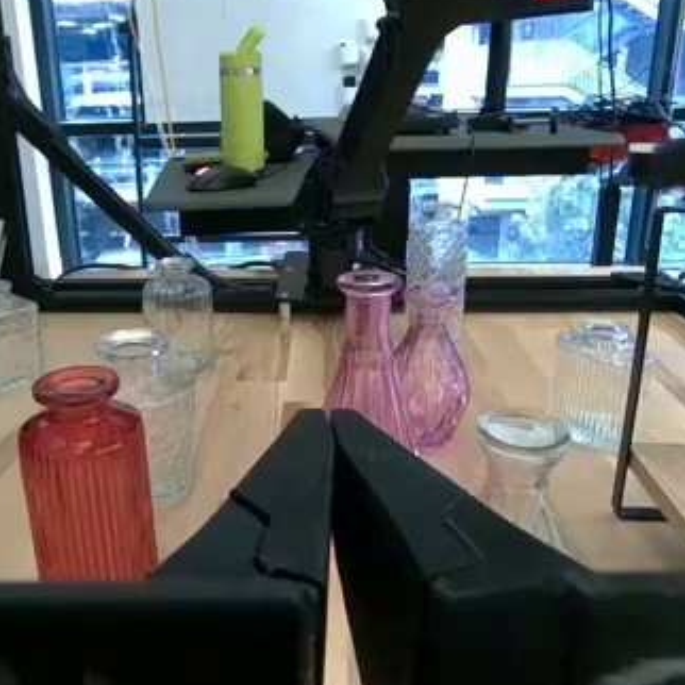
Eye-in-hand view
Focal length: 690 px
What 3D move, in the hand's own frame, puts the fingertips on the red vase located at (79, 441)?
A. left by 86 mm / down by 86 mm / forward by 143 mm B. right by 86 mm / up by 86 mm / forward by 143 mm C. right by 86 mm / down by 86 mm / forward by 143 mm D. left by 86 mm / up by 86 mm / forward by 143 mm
A

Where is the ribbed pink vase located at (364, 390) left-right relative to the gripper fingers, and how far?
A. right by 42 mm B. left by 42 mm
A

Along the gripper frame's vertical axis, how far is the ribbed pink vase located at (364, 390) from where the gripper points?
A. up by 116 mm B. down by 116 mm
B

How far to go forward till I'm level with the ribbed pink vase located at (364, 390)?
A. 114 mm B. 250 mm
B

